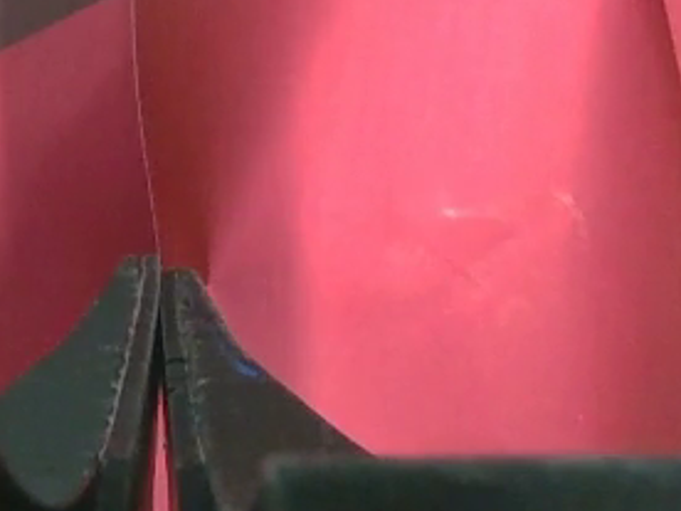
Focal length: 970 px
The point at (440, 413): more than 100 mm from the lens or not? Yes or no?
yes
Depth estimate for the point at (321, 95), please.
175 mm
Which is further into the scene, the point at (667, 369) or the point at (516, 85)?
the point at (667, 369)
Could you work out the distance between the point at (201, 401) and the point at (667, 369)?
154 mm
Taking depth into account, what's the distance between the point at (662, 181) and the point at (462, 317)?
50 mm
